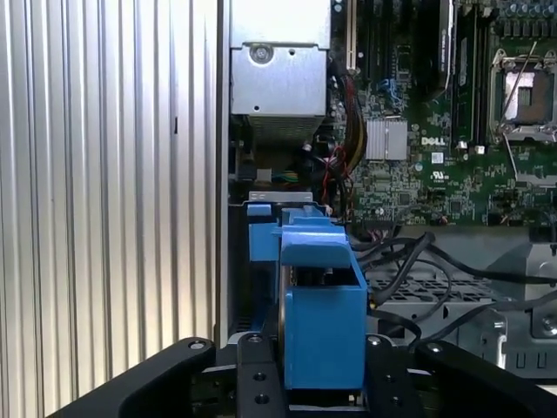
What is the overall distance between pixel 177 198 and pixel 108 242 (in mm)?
93

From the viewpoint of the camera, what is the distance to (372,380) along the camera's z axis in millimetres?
92

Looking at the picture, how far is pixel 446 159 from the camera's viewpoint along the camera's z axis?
37.8 centimetres

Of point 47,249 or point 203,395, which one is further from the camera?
point 47,249

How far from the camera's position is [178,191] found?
394 millimetres

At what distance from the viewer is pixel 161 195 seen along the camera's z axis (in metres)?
0.39

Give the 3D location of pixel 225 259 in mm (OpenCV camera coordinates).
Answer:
(-34, 30, 227)

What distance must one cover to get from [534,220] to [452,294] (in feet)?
0.48

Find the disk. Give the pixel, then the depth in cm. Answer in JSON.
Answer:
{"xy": [324, 331], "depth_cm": 9.8}

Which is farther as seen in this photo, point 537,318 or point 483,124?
point 483,124

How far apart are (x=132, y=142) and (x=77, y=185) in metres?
0.08

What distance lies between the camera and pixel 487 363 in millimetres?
97

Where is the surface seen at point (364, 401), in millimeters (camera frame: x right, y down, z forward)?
(25, 54, 98)

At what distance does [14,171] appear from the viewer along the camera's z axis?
0.39 m

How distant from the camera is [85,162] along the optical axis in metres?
0.39

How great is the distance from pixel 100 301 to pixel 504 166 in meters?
0.48

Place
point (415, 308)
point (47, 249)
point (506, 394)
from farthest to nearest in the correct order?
point (47, 249) > point (415, 308) > point (506, 394)

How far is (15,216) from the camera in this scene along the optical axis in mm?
387
